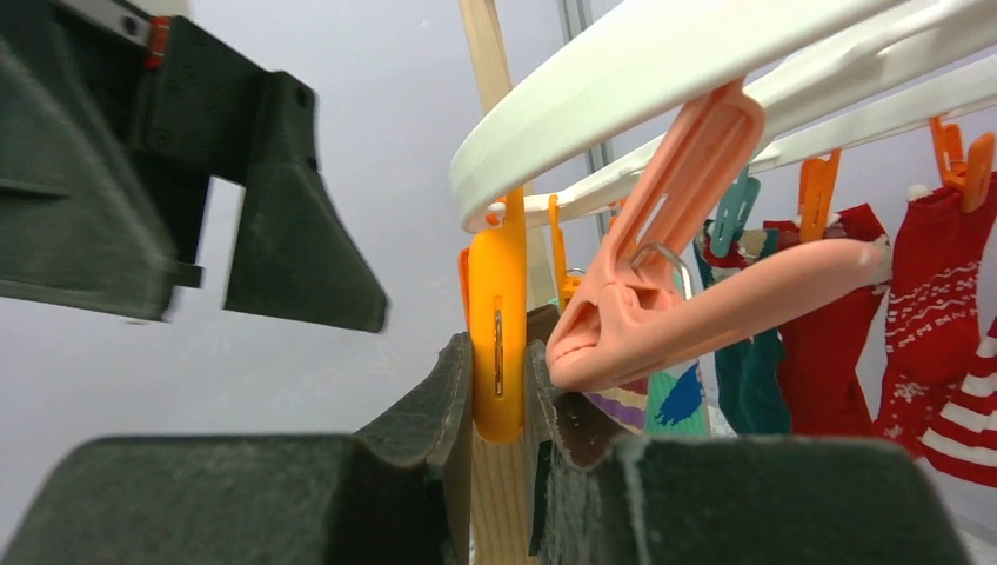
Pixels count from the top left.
Measured against the claw, the teal sock at (754, 389) lies right.
Distance from the claw tips to the pink clip at (731, 305) is estimated at 8.9 cm.
The approach depth from the fingertips to the teal sock at (754, 389) is about 8.2 cm.
